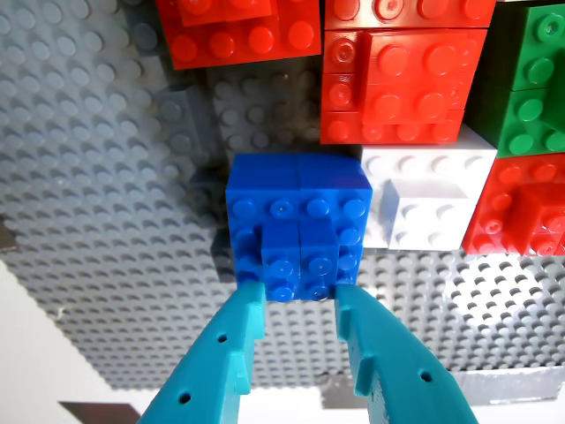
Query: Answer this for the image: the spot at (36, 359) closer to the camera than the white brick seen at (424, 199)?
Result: nope
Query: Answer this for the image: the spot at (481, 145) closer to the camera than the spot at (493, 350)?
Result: yep
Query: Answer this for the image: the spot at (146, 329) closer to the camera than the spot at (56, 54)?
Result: nope
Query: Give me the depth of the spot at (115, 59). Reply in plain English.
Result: Around 8.0 cm.
